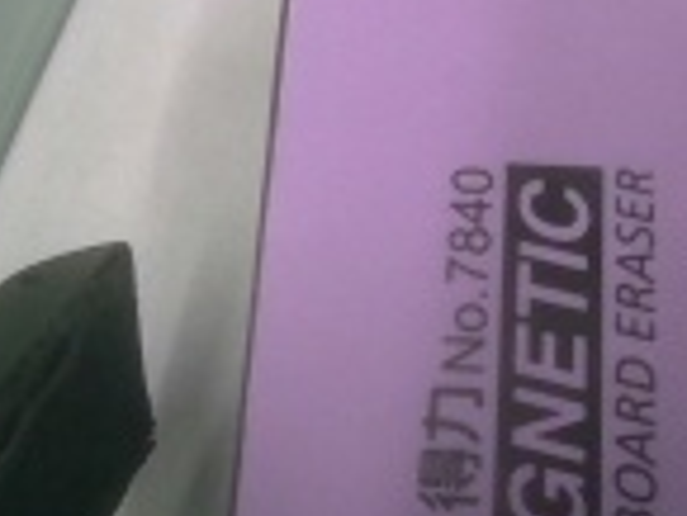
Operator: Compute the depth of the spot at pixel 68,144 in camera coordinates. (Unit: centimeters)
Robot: 12.6cm.
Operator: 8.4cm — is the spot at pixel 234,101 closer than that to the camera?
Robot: No.
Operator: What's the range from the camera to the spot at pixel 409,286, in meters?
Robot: 0.089m.
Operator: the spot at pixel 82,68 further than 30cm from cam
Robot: No.
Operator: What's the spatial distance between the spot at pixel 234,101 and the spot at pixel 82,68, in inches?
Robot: 0.8in.
